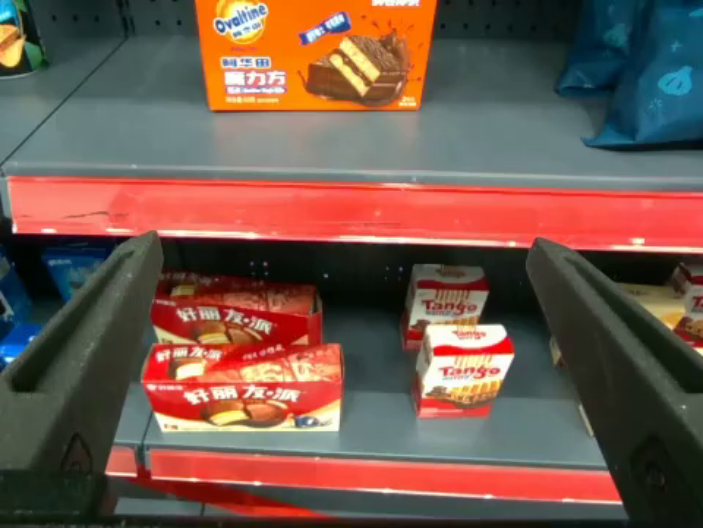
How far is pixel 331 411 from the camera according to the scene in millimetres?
592

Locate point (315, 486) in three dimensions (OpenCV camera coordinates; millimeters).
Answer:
(-48, 295, 629)

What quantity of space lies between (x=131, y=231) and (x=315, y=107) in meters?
0.174

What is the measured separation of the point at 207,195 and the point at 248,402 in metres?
0.333

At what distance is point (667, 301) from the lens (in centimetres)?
66.1

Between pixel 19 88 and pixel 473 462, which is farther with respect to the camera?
pixel 473 462

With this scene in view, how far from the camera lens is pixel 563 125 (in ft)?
1.277

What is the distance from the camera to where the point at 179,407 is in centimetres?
56.6

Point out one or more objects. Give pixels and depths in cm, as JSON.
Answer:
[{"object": "orange cake box", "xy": [317, 57], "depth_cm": 35.9}]

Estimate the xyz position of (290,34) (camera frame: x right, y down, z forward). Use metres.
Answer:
(-0.045, -0.168, 0.346)

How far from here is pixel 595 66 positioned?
42.6 cm

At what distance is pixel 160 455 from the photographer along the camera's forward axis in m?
0.589

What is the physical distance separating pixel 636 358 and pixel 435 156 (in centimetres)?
27.0

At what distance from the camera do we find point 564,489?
2.101ft

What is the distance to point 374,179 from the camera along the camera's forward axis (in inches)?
12.66

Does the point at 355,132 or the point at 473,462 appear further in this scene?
the point at 473,462

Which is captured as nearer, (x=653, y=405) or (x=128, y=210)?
(x=653, y=405)

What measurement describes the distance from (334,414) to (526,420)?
27.7 cm
